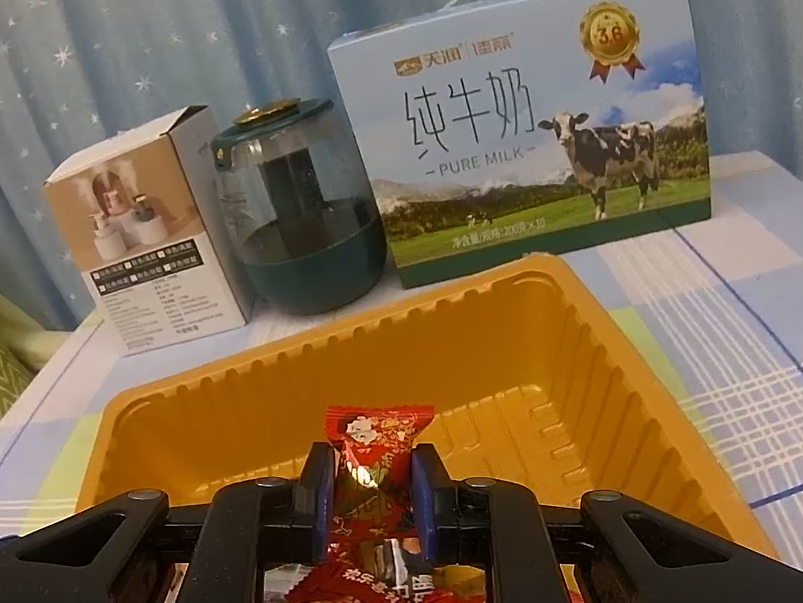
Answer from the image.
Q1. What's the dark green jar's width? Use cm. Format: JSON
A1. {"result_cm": 11.6}

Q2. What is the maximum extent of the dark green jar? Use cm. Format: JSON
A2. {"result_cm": 16.9}

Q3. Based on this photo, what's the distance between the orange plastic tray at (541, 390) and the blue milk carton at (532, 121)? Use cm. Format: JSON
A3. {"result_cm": 20.1}

